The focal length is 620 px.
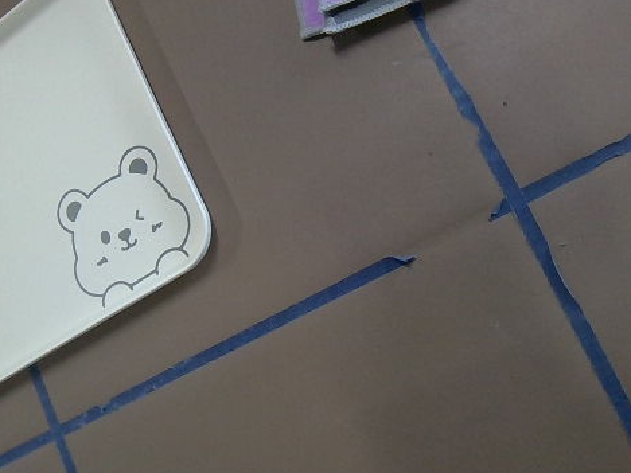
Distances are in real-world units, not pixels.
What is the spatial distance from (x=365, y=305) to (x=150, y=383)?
0.180 meters

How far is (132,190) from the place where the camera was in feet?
1.579

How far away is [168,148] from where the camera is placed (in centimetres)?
47.1

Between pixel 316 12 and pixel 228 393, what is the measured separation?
27.4 centimetres

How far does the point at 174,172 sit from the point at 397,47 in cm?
18.6

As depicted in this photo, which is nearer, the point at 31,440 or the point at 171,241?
the point at 171,241

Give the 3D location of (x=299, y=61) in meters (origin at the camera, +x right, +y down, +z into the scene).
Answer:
(-0.011, -0.123, 0.439)

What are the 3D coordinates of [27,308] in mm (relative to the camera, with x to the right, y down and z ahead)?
(-235, 59, 512)

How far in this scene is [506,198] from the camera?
1.264ft

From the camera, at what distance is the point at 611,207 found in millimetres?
364

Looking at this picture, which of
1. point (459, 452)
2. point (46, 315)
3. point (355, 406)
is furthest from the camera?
point (46, 315)

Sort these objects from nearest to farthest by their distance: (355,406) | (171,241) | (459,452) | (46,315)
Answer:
(459,452)
(355,406)
(171,241)
(46,315)

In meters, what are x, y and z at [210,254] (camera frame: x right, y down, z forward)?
(-0.077, 0.013, 0.457)

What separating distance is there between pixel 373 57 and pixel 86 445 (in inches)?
14.37

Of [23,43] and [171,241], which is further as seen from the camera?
[23,43]

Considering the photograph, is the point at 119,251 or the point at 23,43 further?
the point at 23,43

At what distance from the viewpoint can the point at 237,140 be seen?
17.85 inches

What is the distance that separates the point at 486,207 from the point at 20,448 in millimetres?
416

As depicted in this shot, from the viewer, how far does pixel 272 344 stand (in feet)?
1.432

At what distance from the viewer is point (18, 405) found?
513mm

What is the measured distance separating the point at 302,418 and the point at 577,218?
223mm

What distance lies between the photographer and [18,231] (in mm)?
520

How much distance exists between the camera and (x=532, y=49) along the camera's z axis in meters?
0.384
